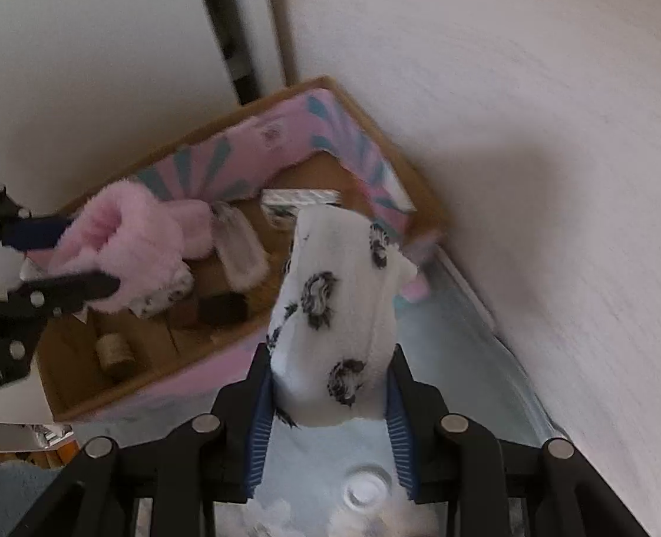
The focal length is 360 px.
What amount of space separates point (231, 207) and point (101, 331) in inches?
6.51

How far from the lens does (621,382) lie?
13.4 cm

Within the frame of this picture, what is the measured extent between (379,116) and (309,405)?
18.4 cm

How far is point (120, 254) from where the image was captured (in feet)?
0.507

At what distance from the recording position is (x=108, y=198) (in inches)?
6.60

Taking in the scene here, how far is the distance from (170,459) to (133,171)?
22.7cm

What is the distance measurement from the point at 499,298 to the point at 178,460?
0.205 meters

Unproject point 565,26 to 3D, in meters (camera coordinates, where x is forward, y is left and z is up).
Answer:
(0.079, -0.077, 0.078)

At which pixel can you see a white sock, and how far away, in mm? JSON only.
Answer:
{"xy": [336, 307], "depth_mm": 112}

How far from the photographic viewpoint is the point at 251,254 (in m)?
0.248

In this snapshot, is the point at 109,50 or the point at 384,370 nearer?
the point at 384,370

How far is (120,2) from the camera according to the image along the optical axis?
0.156 meters

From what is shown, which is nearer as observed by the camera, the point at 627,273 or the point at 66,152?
the point at 627,273

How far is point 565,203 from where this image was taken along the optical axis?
12.7 centimetres

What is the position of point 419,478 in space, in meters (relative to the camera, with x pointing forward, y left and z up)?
(0.064, -0.018, -0.043)

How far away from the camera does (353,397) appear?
10.8 centimetres

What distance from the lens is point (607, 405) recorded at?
5.91 inches

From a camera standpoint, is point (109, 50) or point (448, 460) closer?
point (448, 460)
